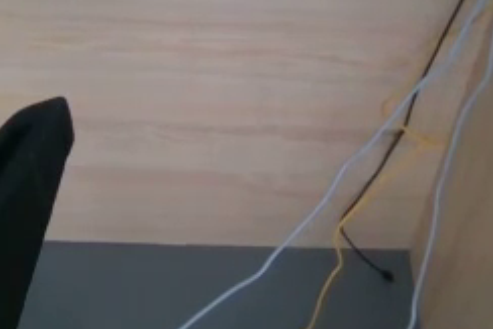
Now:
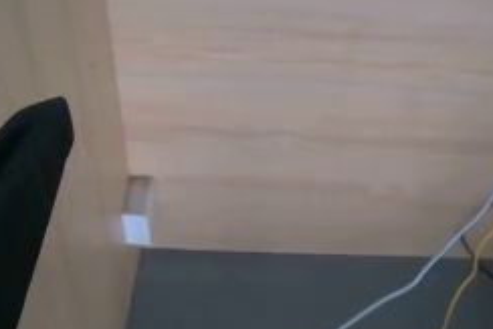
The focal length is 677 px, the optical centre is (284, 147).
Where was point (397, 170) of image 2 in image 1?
[261, 159]
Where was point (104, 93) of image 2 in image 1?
out of view
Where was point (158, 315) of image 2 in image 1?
[35, 304]
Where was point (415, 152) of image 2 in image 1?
[275, 141]
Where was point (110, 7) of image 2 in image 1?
out of view
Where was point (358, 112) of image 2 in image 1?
[209, 100]
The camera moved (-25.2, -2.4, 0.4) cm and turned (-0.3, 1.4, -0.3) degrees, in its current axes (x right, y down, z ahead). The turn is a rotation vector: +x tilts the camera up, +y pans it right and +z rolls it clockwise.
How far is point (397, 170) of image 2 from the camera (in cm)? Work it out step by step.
In image 1: (261, 159)
Lens distortion: small
Without the rotation = (261, 159) rotated by (0.3, -1.4, 0.3) degrees = (244, 155)
Disparity in x = 244 - 397 = -153 px
Pixels from centre = 244 - 284 = -40 px
Depth = (focal length * move right - pixels from centre * move ahead) / disparity = (677 * (-25.2) - (-40) * 0.4) / (-153) = (-17060.4 - (-16)) / (-153) = -17044.4 / (-153) = 111.4 cm
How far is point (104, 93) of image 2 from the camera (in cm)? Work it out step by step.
In image 1: out of view, so can't triangulate
Depth ~ 88.8 cm
